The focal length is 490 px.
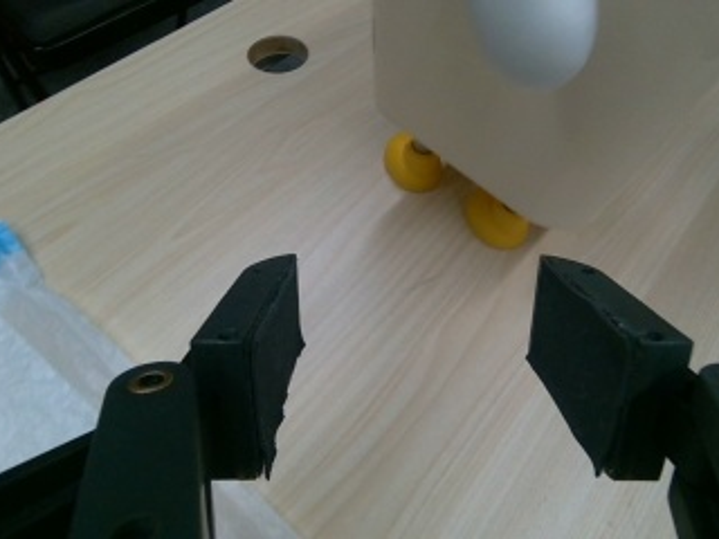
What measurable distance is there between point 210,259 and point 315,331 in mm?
80

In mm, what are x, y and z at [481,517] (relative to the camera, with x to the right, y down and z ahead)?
(58, 116, 226)

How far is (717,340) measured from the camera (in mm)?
274

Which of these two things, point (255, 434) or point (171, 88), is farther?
point (171, 88)

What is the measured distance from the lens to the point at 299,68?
39.0 cm

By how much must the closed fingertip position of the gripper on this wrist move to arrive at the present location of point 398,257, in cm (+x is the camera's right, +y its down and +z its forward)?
(1.0, -1.4, 18.7)

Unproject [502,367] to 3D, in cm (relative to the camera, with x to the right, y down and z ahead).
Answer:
(7.8, 5.4, 26.4)

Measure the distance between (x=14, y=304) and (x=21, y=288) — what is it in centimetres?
1.0

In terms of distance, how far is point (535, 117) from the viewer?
206mm

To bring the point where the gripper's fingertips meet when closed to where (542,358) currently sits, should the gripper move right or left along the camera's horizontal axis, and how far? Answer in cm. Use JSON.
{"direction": "right", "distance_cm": 2.3}

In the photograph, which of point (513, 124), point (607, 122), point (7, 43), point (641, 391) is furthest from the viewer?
point (7, 43)

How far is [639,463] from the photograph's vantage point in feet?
0.246

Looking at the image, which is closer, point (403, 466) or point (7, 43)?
point (403, 466)

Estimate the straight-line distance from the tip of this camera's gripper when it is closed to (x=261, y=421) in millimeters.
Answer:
49

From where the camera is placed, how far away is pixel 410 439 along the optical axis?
24.4 centimetres

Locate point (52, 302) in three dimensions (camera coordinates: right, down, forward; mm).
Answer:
(-172, 18, 276)

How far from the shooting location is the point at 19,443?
235 millimetres

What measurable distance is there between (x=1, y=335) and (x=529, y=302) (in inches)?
11.56

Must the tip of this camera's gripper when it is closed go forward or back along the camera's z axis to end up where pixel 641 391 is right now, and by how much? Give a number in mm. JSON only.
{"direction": "back", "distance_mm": 41}

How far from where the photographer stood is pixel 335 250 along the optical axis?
30.0 centimetres

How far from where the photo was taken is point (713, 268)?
29.9 centimetres

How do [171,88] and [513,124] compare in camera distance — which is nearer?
[513,124]

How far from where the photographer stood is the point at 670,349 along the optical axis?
6.8 cm

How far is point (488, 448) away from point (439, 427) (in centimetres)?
2.6

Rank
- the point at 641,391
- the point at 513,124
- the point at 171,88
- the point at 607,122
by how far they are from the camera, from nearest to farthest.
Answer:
the point at 641,391, the point at 607,122, the point at 513,124, the point at 171,88

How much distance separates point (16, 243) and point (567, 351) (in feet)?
1.032

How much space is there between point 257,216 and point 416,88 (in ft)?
0.424
